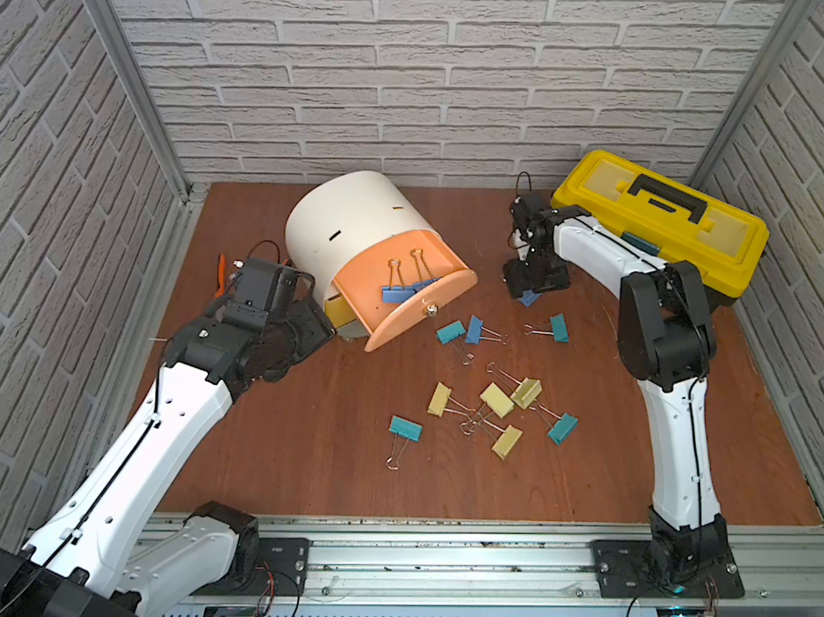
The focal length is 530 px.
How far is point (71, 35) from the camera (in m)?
0.862
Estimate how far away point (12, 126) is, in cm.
73.0
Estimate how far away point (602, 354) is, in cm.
97.3
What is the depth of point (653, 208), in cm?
96.7
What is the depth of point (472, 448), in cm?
87.0
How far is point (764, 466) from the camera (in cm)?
85.4
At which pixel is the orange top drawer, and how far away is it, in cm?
(361, 285), 84.3 cm
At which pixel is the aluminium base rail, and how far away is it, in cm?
(468, 563), 77.2 cm
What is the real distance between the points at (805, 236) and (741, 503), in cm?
45.2
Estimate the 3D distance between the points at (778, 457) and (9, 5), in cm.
132.6
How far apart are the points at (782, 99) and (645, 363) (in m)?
0.677
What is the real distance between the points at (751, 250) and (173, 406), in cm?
90.9
